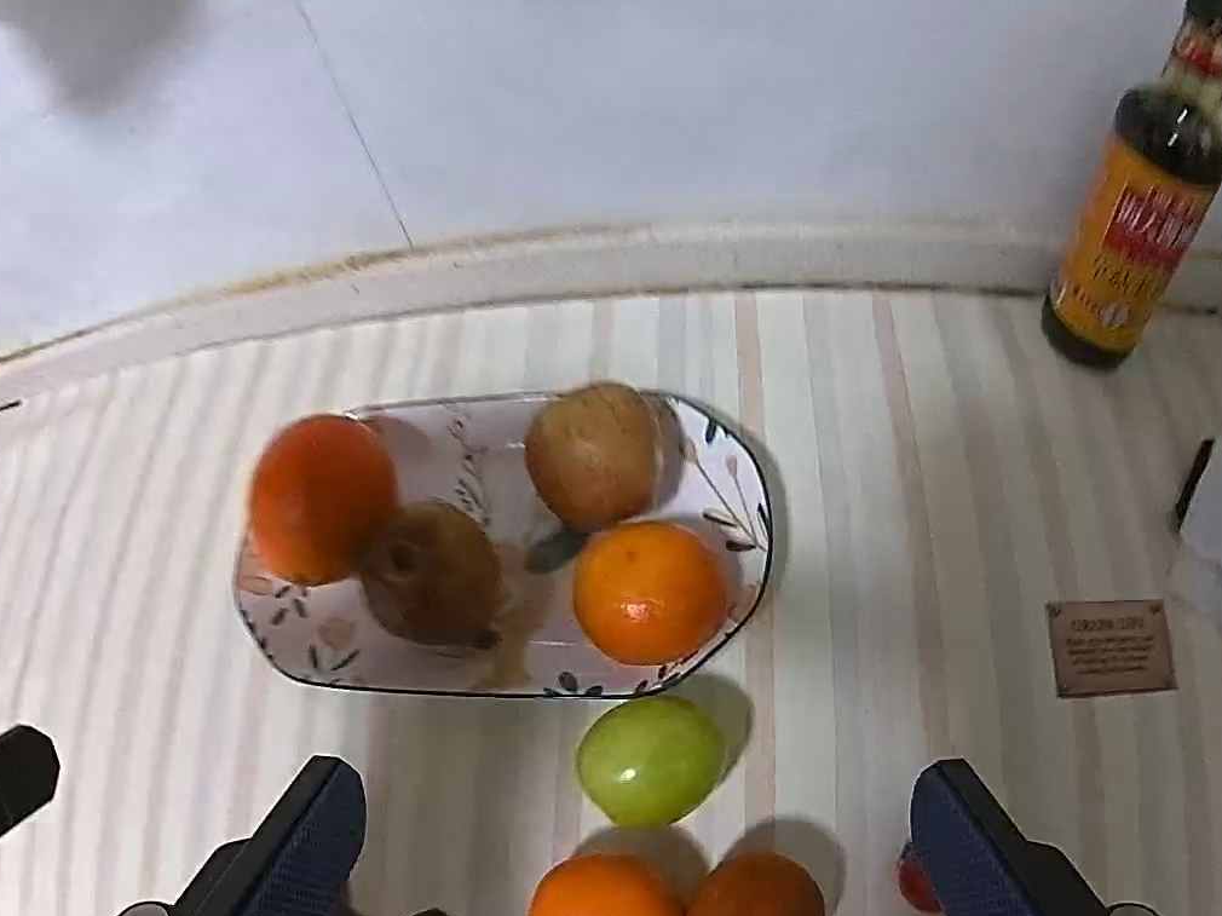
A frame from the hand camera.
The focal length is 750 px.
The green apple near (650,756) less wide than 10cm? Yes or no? Yes
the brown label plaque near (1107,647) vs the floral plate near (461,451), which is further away The floral plate
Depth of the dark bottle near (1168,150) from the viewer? 23.8cm
